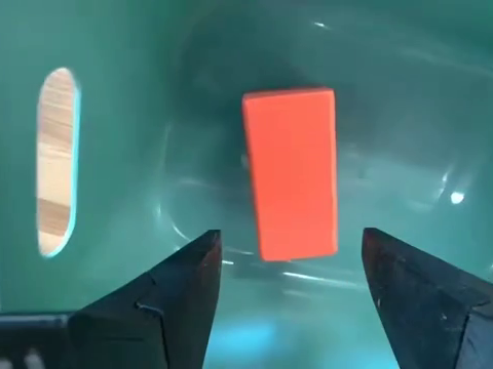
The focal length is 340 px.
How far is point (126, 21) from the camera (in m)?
0.09
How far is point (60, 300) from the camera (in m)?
0.09
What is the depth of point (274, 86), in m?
0.14
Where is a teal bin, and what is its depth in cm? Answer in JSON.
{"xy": [10, 154], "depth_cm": 6.6}
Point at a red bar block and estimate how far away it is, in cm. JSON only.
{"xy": [289, 175], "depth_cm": 11.6}
